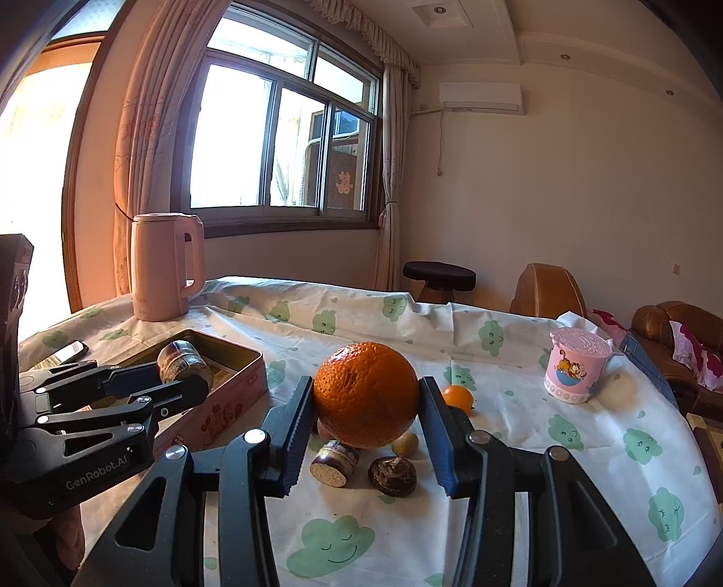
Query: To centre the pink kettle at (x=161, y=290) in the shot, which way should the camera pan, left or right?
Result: left
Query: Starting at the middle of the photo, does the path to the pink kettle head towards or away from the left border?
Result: towards
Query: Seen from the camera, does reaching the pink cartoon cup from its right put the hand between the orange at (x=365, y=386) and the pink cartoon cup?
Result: no
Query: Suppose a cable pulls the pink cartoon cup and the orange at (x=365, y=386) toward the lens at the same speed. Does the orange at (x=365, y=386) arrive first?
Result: yes
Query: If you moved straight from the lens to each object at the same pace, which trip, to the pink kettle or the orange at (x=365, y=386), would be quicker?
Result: the orange
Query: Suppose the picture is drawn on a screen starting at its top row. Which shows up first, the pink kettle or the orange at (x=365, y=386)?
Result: the pink kettle
